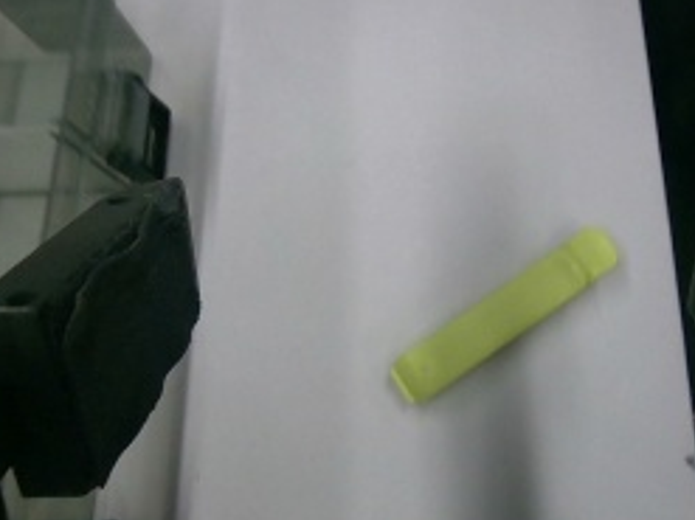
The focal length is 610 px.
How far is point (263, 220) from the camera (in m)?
0.184
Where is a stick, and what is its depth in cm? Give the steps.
Position in the image: (505, 316)
Edge pixels: (397, 389), (611, 239)
Size in the image = √((611 - 397)² + (389 - 239)²) = 261 px
True size ≈ 7.0 cm
Depth = focal length × true size / size in the image = 610 × 7.0 / 261 = 16.4 cm
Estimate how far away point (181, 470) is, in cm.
16.4
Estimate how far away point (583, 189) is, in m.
0.181
